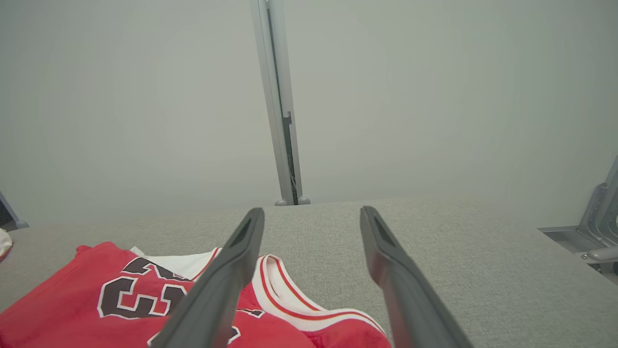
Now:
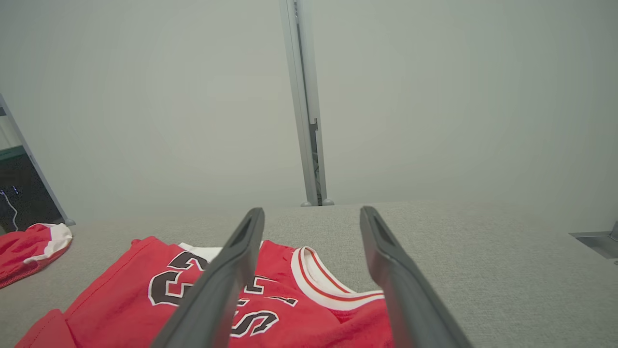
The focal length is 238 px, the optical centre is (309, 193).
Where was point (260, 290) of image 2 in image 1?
hidden
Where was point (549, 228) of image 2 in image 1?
[523, 228]
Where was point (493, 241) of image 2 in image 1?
[469, 244]
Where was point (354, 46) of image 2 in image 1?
[328, 36]
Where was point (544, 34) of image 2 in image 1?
[519, 30]
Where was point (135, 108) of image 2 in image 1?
[89, 98]
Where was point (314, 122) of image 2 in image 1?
[287, 115]
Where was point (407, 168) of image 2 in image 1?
[383, 165]
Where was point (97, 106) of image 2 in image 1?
[46, 95]
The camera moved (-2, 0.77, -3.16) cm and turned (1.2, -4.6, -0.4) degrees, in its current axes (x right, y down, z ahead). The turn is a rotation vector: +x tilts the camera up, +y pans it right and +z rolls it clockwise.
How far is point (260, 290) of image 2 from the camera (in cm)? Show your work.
Match in image 1: hidden, so can't triangulate
Depth ≈ 24.4 cm
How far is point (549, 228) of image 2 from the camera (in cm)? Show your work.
Match in image 1: (523, 228)
Lens distortion: too large to triangulate
Depth ≈ 34.6 cm
